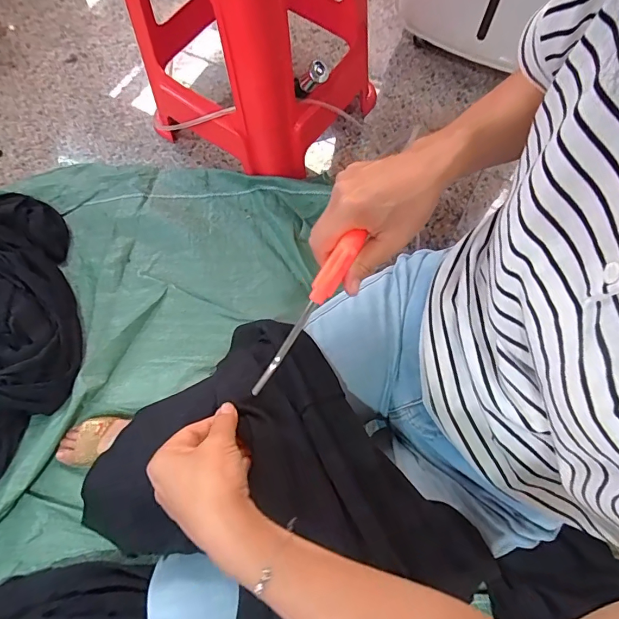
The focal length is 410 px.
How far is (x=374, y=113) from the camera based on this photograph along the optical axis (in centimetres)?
102.8

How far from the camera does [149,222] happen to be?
93.1cm

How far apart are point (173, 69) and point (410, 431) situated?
1.09 meters

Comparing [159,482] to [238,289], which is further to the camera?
[238,289]

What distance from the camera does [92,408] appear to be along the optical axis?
0.81 meters

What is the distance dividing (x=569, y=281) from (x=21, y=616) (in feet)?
2.97

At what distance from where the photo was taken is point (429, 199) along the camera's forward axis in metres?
0.33

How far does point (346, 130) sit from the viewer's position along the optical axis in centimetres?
101.2

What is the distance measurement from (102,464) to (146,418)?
0.178 feet

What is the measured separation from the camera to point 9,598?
2.264ft

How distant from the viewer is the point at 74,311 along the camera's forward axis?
33.96 inches

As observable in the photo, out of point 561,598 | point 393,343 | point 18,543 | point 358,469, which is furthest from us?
point 18,543

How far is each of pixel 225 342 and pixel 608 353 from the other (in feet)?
2.33

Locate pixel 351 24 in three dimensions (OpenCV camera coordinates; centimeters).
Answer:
(9.2, -63.0, 91.3)

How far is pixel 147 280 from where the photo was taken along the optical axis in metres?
0.89

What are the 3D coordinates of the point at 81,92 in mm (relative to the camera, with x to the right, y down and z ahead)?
(-578, -552, 1049)

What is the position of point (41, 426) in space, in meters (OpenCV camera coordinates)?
(-0.515, 0.225, 0.796)

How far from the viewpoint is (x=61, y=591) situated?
68.1 centimetres

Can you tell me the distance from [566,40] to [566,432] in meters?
0.26

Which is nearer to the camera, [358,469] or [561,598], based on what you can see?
[358,469]

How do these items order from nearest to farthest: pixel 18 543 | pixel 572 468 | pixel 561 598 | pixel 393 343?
pixel 572 468 → pixel 393 343 → pixel 561 598 → pixel 18 543

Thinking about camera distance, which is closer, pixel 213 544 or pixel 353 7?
pixel 213 544

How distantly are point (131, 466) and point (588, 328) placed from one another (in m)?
0.38
